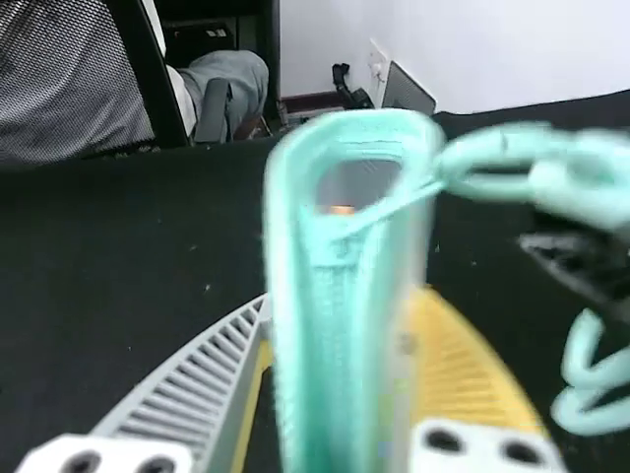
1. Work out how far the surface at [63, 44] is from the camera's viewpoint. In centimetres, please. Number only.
51.2
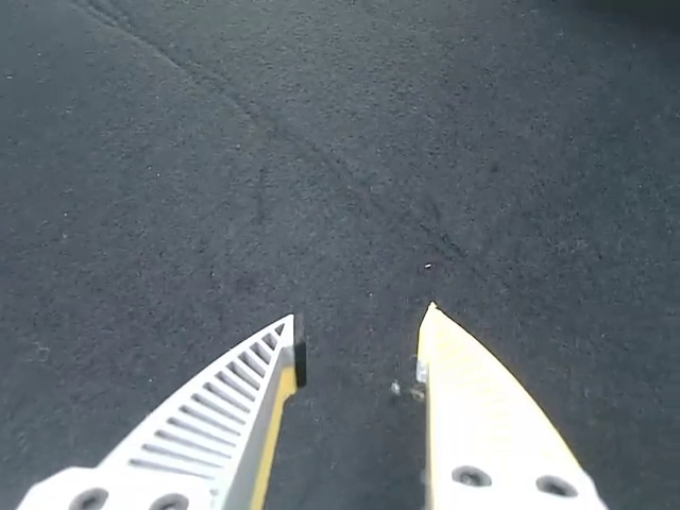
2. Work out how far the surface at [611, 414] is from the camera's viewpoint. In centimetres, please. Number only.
18.8
